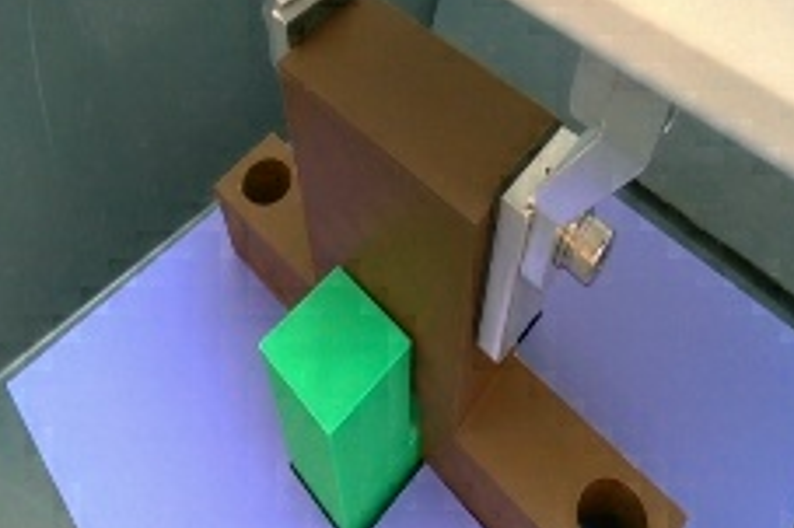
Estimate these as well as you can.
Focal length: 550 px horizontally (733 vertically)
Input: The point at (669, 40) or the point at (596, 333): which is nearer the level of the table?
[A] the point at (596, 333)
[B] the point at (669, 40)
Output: [A] the point at (596, 333)
